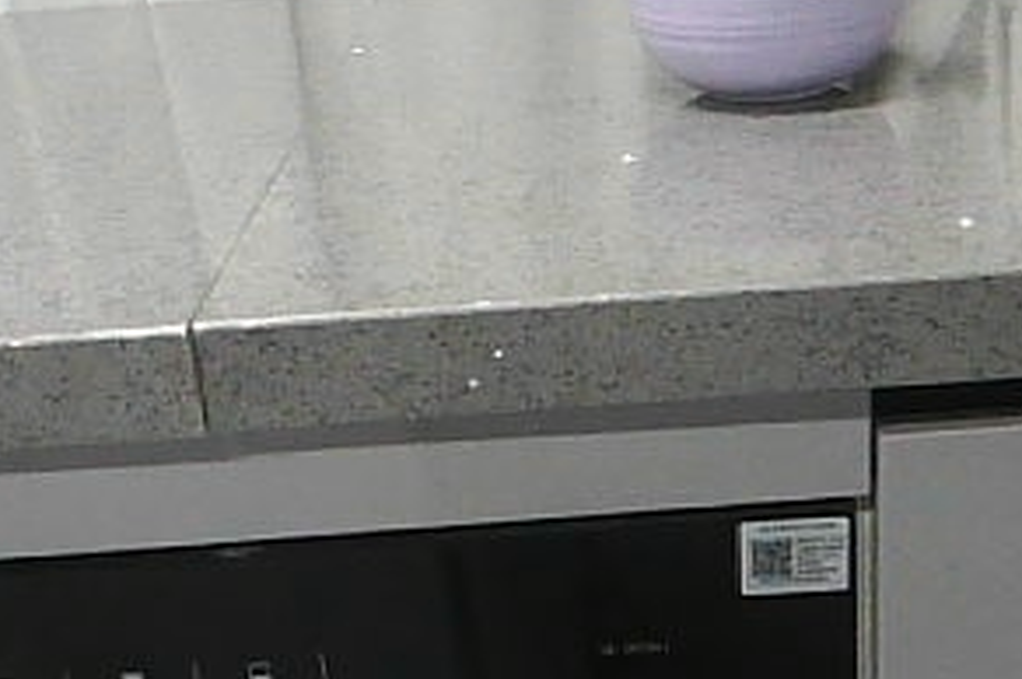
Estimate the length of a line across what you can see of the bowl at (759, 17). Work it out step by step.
Real span: about 11.2 cm
Opposite edges: (635, 17), (894, 17)
Span in the image = 894 - 635 = 259 px
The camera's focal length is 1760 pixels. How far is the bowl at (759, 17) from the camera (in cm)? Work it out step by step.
Depth = focal length * real span / span in the image = 1760 * 11.2 / 259 = 76.1 cm
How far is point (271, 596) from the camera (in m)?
0.643
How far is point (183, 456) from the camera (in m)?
0.609
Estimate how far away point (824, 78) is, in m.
0.778
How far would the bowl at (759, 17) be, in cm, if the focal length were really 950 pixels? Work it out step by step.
Depth = focal length * real span / span in the image = 950 * 11.2 / 259 = 41.1 cm
